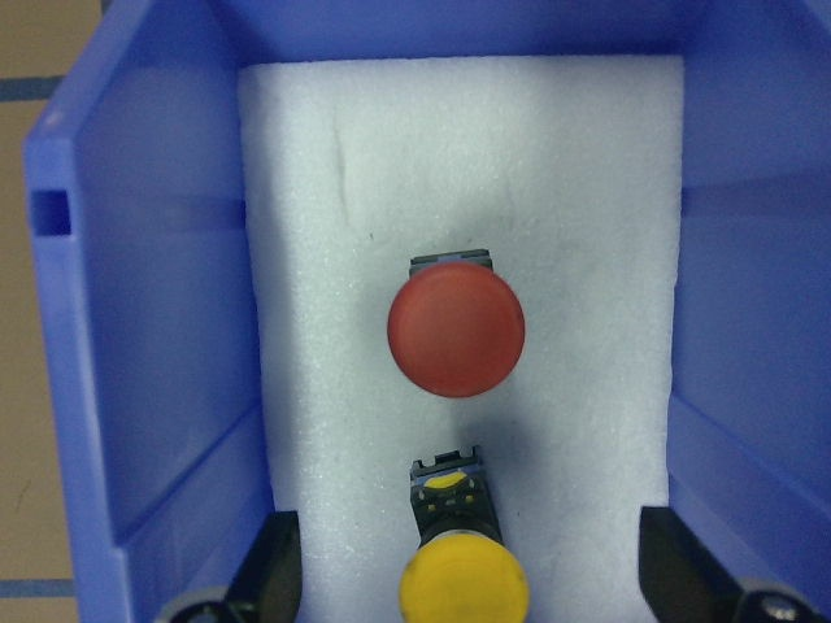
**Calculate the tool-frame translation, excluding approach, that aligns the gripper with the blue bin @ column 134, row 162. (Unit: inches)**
left 3.5 in, then up 3.8 in

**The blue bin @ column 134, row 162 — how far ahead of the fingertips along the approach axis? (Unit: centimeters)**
1.0 cm

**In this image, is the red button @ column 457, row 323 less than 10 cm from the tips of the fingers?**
yep

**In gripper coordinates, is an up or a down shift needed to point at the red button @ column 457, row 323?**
up

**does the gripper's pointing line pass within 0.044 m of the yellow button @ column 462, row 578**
yep

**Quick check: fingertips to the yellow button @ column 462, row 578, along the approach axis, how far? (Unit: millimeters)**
14 mm

